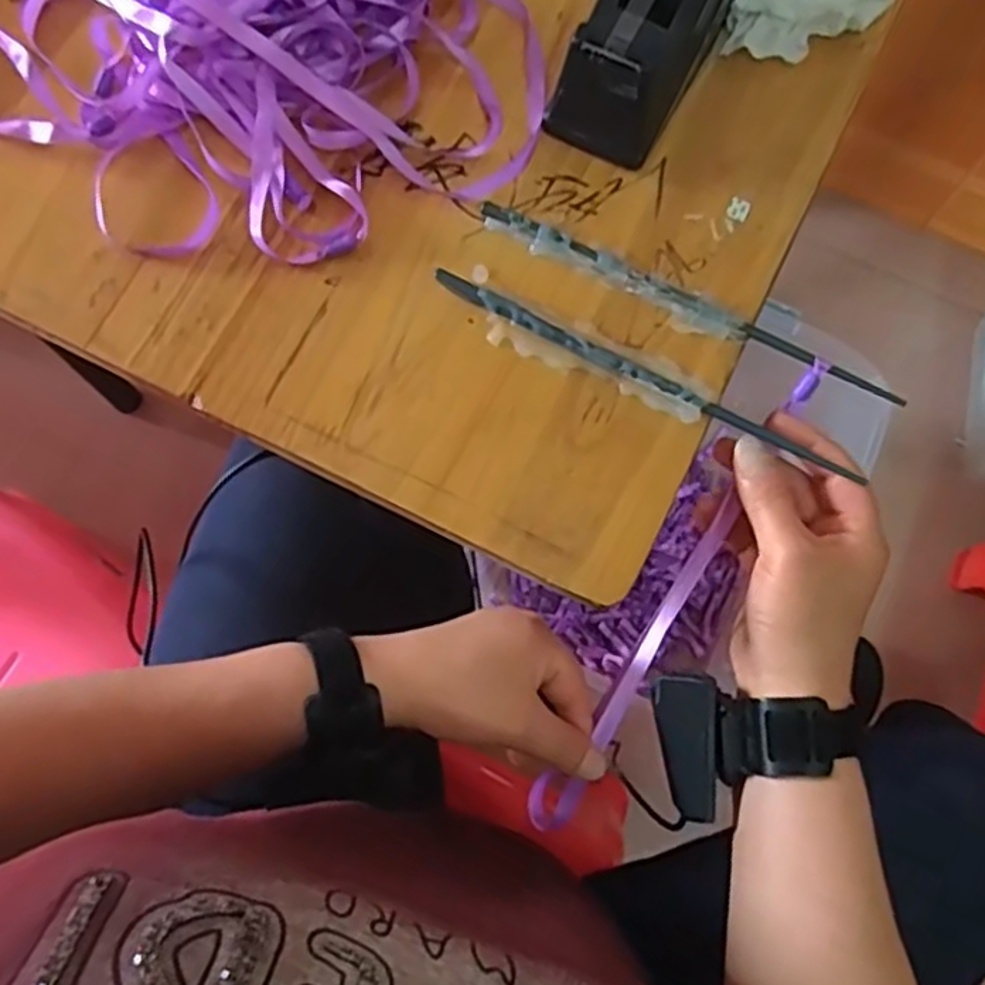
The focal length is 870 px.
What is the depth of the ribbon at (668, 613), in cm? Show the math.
Edge pixels: (819, 358), (546, 831)
Physical size ≈ 28.7 cm
Apparent size = sqrt((819 - 546)^2 + (831 - 358)^2) = 546 px
Distance = focal length * physical size / apparent size = 870 * 28.7 / 546 = 45.7 cm
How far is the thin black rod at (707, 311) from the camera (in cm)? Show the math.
Edge pixels: (481, 211), (895, 405)
Physical size ≈ 23.4 cm
Apparent size = sqrt((895 - 481)^2 + (405 - 211)^2) = 457 px
Distance = focal length * physical size / apparent size = 870 * 23.4 / 457 = 44.5 cm
